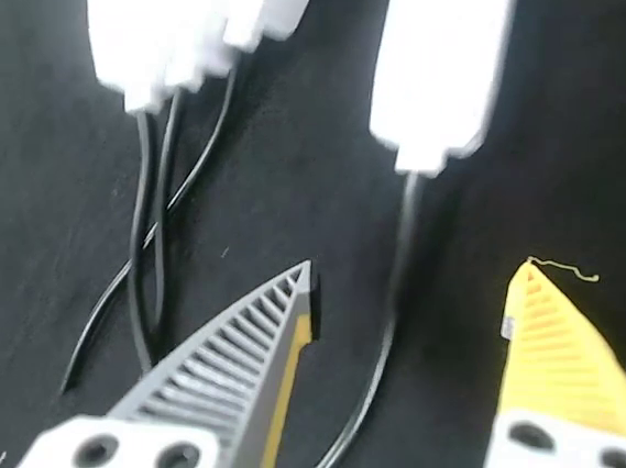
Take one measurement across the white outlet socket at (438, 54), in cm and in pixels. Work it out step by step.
Real size ~ 3.3 cm
Opposite edges: (381, 43), (501, 67)
Apparent size = sqrt((501 - 381)**2 + (67 - 43)**2) = 122 px
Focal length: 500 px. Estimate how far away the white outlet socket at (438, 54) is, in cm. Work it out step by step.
Depth = focal length * real size / apparent size = 500 * 3.3 / 122 = 13.5 cm
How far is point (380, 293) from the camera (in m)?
0.15
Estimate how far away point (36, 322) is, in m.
0.19
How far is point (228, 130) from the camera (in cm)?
17.4
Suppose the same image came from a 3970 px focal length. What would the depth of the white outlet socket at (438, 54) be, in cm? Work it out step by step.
Depth = focal length * real size / apparent size = 3970 * 3.3 / 122 = 107.4 cm
